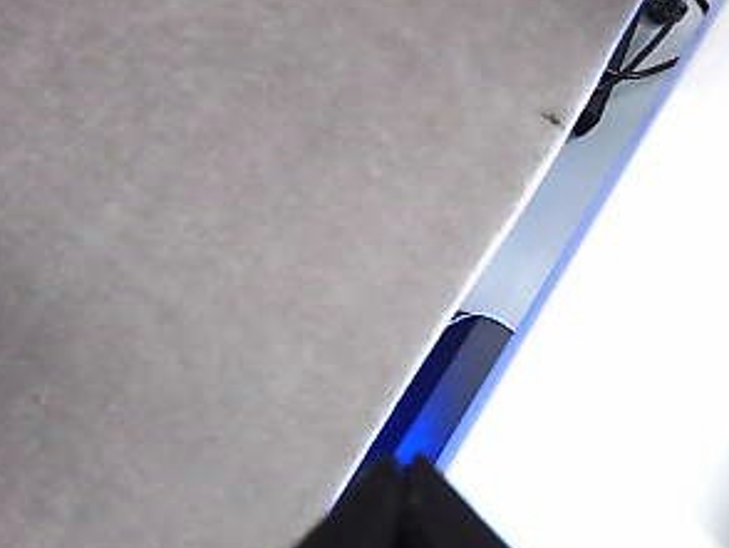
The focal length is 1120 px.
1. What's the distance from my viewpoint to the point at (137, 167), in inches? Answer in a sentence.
Relative to the camera, the point at (137, 167) sits at a depth of 15.4 inches.
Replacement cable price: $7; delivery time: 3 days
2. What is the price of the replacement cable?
$7
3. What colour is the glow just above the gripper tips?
Bright blue
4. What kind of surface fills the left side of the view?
It is a plain, slightly mottled surface with a straight slanted edge.
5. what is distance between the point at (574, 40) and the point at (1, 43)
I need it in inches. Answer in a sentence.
The estimated distance from the point at (1, 43) to the point at (574, 40) is 8.5 inches.
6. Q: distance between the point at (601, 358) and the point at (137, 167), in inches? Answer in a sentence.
The point at (137, 167) lies at a distance from the point at (601, 358) of about 7.1 inches.
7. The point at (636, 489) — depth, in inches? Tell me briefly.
The depth at the point at (636, 489) is 15.9 inches.
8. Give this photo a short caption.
Close-up beside a narrow gap
